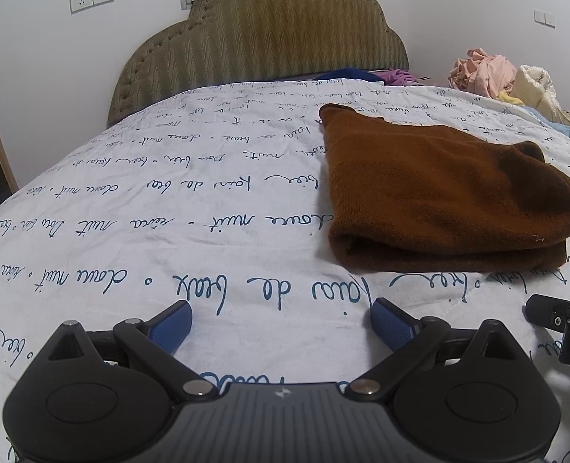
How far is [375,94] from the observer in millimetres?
551

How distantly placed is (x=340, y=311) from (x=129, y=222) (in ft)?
0.605

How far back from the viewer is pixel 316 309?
5.81 inches

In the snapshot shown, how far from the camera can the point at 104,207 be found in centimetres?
24.1

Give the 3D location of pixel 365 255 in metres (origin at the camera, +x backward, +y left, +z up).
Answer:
(-0.164, -0.048, -0.014)

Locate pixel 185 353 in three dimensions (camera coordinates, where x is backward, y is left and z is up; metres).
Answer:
(-0.128, 0.050, -0.061)

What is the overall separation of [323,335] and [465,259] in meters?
0.103

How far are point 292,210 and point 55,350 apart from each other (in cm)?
18.5

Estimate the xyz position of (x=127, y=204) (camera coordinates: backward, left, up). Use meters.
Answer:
(-0.243, 0.150, 0.026)

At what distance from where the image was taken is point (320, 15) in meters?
1.196

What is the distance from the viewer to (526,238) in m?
0.133

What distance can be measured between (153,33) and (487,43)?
6.944ft

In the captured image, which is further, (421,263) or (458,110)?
(458,110)

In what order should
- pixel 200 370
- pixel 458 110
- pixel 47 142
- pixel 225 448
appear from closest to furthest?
pixel 225 448 → pixel 200 370 → pixel 458 110 → pixel 47 142

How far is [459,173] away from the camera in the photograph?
19.7cm

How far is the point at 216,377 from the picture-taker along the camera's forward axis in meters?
0.118

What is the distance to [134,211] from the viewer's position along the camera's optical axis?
23.4cm

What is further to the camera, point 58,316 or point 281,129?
point 281,129

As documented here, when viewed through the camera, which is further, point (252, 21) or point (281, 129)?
point (252, 21)

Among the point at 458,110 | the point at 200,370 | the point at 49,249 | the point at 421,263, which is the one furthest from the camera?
the point at 458,110

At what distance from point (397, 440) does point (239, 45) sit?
4.318 ft

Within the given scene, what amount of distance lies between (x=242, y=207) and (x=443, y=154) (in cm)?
18.0

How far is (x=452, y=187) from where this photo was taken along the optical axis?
18.5 centimetres
